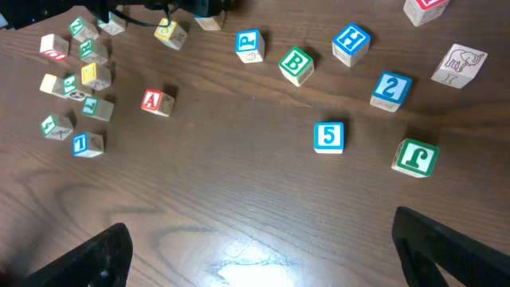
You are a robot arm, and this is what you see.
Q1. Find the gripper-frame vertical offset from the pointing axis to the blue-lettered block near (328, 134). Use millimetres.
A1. Down 36 mm

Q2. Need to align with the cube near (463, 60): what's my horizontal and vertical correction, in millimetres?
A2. Right 202 mm / up 40 mm

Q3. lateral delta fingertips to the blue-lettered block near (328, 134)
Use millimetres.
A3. Right 80 mm

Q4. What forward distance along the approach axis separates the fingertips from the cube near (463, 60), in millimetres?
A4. 187 mm

